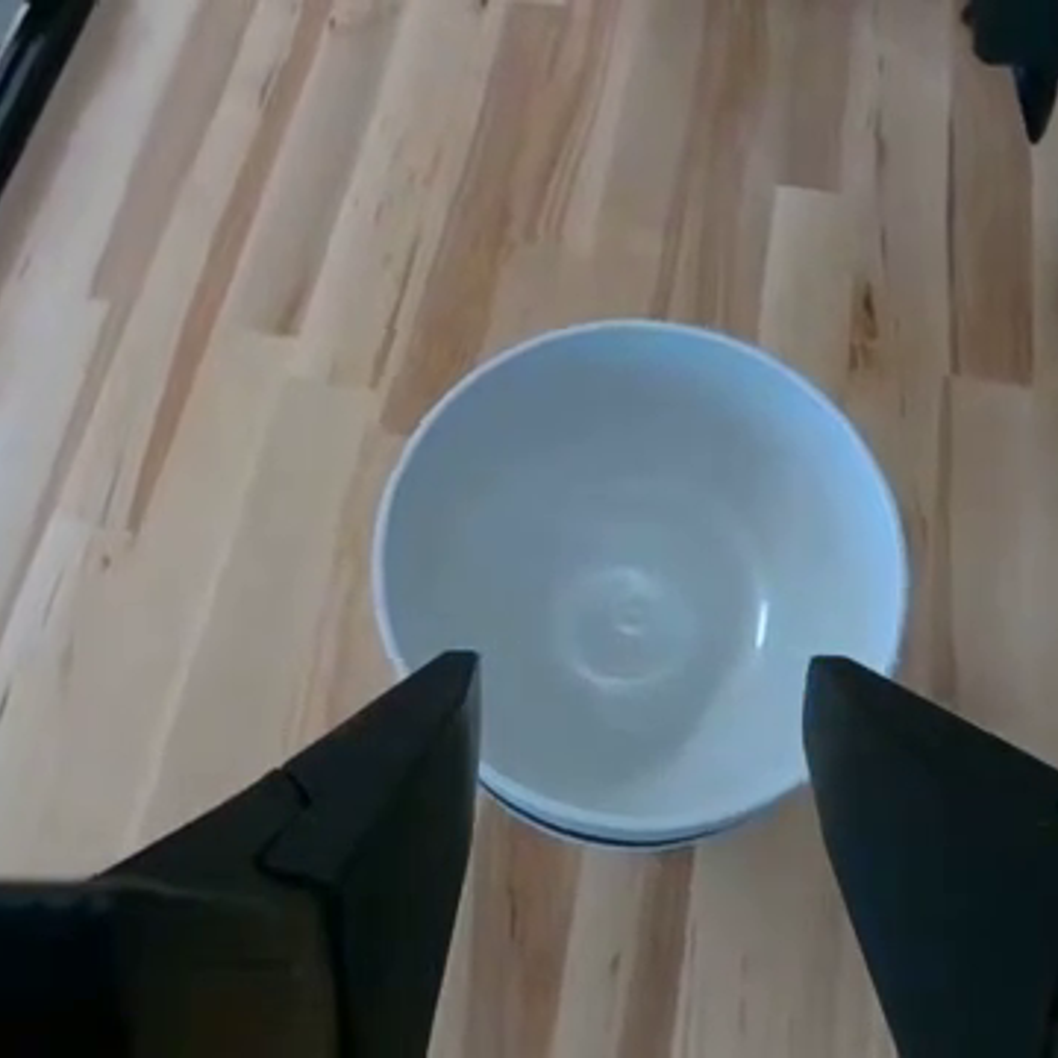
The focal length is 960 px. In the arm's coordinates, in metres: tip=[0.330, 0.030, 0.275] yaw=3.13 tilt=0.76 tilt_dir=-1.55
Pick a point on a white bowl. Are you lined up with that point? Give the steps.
White bowl: at (636, 542)
Where the gripper would land if it went straight down: (632, 851)
Gap right in the image ~ 0.005 m
Gap up in the image ~ 0.108 m
Image right, in the arm's axes = (cos(yaw), sin(yaw)) = (cos(3.13), sin(3.13)) = (-1.000, 0.012)
Image up, in the arm's axes = (-sin(yaw), cos(yaw)) = (-0.012, -1.000)
Move = gap right * image right + gap up * image up = 0.005 * (-1.000, 0.012) + 0.108 * (-0.012, -1.000) = (-0.006, -0.108) m
Goal = tip + move = (0.330, 0.030) + (-0.006, -0.108) = (0.324, -0.078) m
Distance to move = sqrt((-0.006)**2 + (-0.108)**2) = 0.108 m
Lined up (within 0.02 m)? 0.108 >= 0.02, so no
